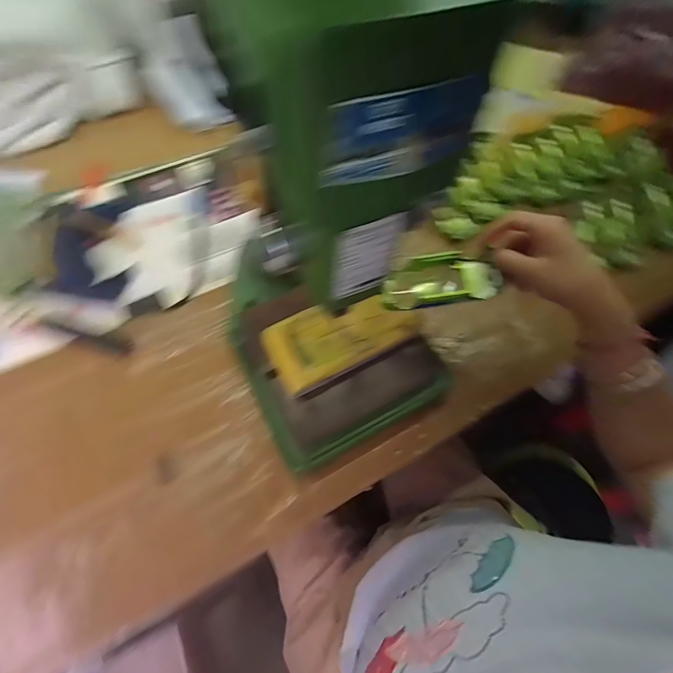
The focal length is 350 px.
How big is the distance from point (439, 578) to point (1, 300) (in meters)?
0.57

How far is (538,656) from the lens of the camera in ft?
0.73

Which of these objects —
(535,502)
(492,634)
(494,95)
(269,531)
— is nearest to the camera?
(492,634)

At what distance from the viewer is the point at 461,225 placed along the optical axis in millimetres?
549

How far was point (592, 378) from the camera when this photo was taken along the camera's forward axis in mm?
372

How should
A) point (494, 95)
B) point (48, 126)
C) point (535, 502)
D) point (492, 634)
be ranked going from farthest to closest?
1. point (535, 502)
2. point (494, 95)
3. point (48, 126)
4. point (492, 634)

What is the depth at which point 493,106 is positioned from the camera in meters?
0.72

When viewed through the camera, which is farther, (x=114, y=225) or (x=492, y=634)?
(x=114, y=225)

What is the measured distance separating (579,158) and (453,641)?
2.520ft

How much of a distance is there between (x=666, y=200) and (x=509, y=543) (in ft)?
2.06

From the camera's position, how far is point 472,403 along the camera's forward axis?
17.15 inches

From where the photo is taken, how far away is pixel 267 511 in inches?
15.03

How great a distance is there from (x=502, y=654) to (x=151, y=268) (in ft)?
1.77

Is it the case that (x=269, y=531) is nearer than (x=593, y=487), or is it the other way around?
(x=269, y=531)

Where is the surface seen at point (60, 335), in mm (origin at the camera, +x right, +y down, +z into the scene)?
(-331, -2, 425)

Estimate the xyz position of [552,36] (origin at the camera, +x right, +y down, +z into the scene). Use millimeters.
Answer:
(538, -750, 885)

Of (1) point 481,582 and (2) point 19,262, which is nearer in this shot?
(1) point 481,582

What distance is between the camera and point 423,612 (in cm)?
26.5

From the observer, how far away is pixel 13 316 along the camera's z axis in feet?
1.41

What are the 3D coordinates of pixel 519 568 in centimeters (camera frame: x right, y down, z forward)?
(13.5, 17.0, 25.8)

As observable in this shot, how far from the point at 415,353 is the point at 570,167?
0.54 m

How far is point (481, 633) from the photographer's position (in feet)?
0.78

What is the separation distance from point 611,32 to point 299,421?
35.88 inches
